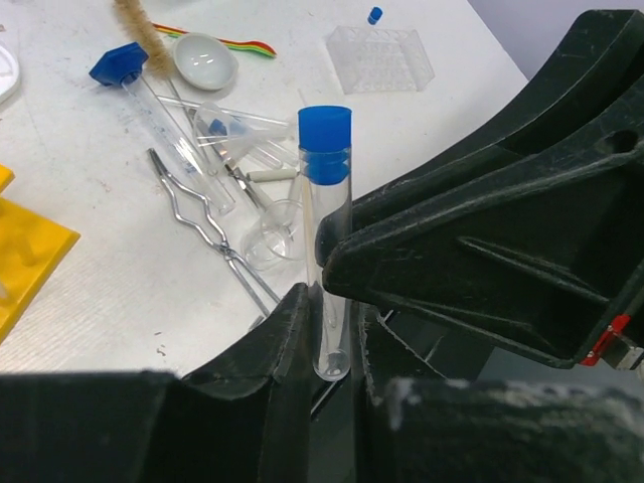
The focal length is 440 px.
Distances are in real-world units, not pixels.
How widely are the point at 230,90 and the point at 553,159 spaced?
43.6cm

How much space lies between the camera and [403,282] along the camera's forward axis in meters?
0.114

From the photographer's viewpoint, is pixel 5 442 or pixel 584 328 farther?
pixel 584 328

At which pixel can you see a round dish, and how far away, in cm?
[204, 61], 46.6 cm

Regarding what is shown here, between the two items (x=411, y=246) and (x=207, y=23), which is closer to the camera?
(x=411, y=246)

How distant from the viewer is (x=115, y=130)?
42.0cm

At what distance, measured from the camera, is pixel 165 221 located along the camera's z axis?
16.38 inches

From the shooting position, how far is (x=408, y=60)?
0.628 m

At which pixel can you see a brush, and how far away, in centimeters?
[136, 25], 45.0 centimeters

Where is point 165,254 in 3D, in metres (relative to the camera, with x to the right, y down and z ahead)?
(-0.142, 0.012, 0.408)

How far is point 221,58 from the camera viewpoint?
1.555 feet

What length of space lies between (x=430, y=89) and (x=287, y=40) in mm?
222

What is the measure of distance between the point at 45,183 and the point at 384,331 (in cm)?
38.3

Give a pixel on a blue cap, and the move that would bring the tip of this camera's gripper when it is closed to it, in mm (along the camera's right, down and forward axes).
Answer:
[325, 131], offset (-3, -47, -38)

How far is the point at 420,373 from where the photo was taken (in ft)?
0.254

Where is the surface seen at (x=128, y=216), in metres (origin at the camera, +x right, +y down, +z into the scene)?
(-0.174, -0.022, 0.403)

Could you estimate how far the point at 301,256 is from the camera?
464 mm

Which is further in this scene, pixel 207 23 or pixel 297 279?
pixel 207 23

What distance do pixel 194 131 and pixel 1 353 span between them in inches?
9.97

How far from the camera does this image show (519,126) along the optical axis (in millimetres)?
126
